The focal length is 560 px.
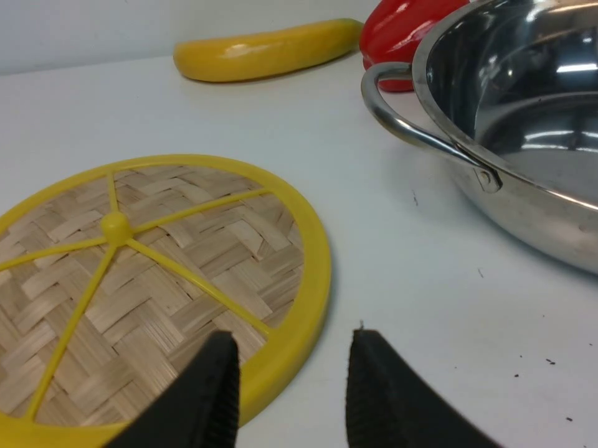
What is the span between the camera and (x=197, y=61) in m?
0.47

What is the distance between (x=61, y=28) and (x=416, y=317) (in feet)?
1.37

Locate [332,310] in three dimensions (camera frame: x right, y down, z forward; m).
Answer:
(0.018, 0.045, 0.293)

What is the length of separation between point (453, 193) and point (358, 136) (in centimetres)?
8.8

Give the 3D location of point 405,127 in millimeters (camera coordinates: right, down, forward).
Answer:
(51, -47, 275)

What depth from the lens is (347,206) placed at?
35.4cm

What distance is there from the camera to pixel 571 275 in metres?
0.30

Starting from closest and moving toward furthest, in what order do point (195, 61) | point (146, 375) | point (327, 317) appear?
1. point (146, 375)
2. point (327, 317)
3. point (195, 61)

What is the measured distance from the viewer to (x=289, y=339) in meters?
0.26

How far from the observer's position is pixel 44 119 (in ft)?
1.51

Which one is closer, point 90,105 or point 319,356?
point 319,356

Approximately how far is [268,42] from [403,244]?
0.23 meters

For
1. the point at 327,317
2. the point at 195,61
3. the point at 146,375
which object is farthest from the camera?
the point at 195,61

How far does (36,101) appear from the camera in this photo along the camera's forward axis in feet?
1.58

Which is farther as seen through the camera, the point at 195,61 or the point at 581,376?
the point at 195,61

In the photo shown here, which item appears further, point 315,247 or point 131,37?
point 131,37

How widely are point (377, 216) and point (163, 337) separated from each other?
0.15 metres

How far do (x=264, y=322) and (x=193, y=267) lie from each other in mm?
48

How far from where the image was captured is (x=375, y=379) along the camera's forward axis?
9.4 cm

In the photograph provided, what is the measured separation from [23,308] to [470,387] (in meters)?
0.21

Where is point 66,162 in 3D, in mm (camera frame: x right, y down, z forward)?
(-171, -46, 412)

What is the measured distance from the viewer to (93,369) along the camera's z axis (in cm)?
24.5

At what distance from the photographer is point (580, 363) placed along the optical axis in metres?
0.26
